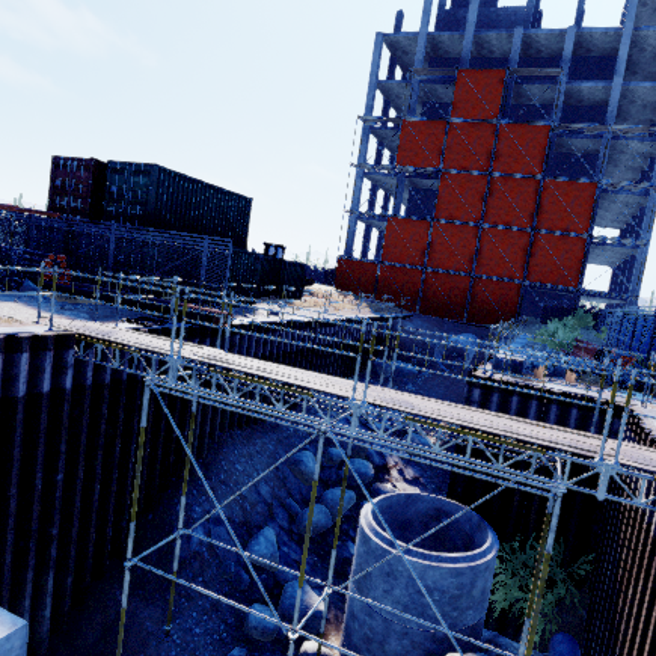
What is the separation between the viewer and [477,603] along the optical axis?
10497 millimetres

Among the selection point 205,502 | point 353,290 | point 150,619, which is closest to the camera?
point 150,619

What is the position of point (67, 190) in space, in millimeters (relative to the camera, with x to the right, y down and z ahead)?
(-10512, -5637, 21065)

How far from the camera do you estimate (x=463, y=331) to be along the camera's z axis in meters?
35.0

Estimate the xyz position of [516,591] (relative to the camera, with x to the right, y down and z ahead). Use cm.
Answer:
(492, 682, 1200)

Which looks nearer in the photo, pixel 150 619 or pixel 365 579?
pixel 365 579

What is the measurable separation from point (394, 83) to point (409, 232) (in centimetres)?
1386

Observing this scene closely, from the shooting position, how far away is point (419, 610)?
10.2 meters

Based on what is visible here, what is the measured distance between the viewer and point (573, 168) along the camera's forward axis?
39463 millimetres

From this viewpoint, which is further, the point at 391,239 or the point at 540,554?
the point at 391,239

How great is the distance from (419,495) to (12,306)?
38.8 feet

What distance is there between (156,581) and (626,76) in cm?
5065

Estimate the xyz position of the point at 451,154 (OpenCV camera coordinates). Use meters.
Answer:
(10.12, -14.01, 38.05)

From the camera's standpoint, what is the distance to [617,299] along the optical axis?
35102mm

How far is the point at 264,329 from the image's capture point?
18.3 meters

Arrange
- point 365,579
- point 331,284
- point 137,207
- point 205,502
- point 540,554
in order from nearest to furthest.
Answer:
point 540,554 < point 365,579 < point 205,502 < point 137,207 < point 331,284

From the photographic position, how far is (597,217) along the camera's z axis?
4462 cm

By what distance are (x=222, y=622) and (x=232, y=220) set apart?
54.4 feet

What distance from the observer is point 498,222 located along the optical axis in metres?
36.6

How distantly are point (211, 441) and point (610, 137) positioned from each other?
118 feet

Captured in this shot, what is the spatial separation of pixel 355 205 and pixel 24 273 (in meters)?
30.3

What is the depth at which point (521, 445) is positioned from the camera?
23.6 ft

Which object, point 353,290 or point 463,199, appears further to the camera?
point 353,290
